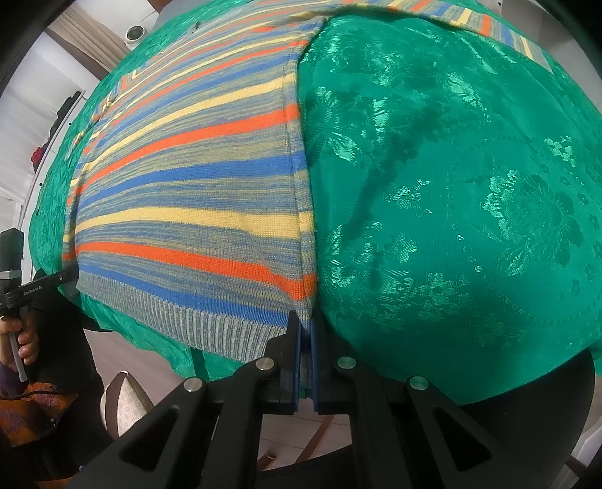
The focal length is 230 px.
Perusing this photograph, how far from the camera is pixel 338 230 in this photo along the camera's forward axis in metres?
0.096

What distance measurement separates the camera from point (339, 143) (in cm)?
9.6

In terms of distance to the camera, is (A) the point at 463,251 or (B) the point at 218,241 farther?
(B) the point at 218,241

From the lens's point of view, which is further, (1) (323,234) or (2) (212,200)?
(2) (212,200)

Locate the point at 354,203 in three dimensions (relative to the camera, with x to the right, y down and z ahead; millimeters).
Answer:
(21, -23, 94)

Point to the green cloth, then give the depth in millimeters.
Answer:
[451,210], 82 millimeters

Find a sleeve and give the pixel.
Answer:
(485, 18)

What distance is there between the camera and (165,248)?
129 mm

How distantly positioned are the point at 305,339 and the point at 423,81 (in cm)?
15.9

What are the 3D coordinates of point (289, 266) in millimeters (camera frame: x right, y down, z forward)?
(-6, 4, 104)

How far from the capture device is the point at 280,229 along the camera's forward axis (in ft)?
0.348

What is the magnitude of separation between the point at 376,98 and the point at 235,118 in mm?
82

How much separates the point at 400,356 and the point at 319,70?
0.164m

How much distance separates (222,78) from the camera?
0.419ft

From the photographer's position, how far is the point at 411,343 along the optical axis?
89 mm

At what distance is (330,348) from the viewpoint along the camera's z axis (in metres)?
0.087

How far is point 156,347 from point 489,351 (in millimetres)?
224

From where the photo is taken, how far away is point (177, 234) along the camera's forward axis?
126 mm

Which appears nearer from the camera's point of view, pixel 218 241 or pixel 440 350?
pixel 440 350
